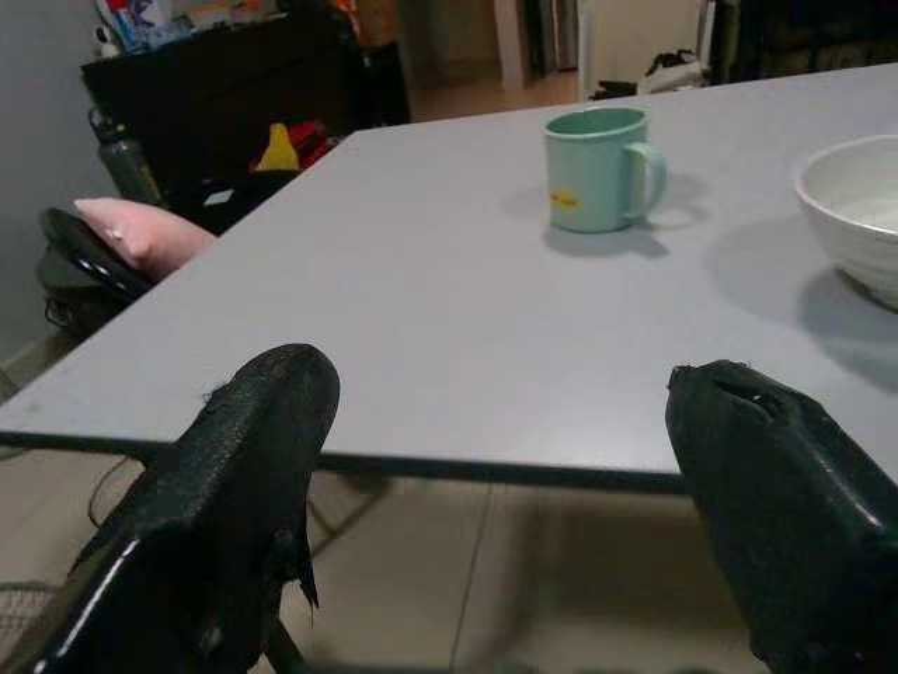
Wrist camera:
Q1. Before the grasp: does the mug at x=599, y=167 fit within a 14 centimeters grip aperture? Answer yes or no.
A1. yes

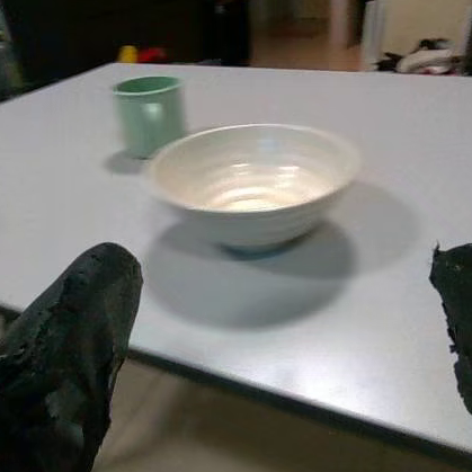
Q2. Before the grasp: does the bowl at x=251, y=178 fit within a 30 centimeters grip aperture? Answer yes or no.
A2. yes

